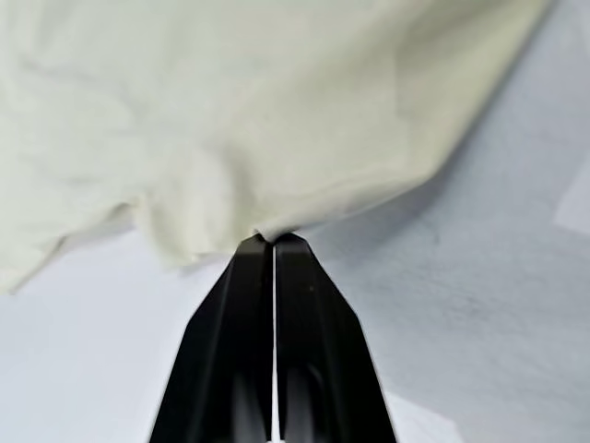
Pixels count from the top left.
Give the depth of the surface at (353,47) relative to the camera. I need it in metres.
0.102m

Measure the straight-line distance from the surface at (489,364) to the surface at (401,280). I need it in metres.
0.043m

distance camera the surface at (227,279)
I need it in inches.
2.7in

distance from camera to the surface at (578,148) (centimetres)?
8.5cm

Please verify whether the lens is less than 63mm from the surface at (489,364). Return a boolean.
False

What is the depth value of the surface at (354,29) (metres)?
0.101m

